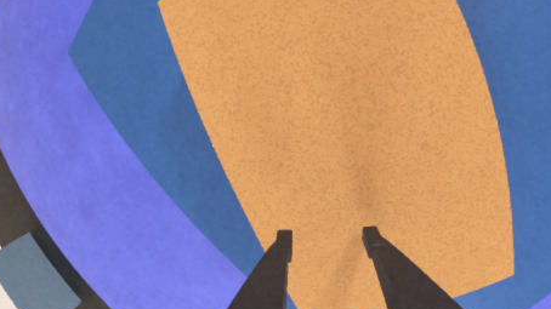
How far is the box at 347,113 from me, looking through this camera?
11.1 centimetres.
Give me the depth of the spot at 98,258.
33.0 centimetres.
depth from camera for the spot at 398,239
11.9 centimetres.
I'd like the distance from the camera to the spot at 206,200.
23.4 centimetres.
Is it the spot at 191,218 or the spot at 299,143 that's farther from the camera?
The spot at 191,218.
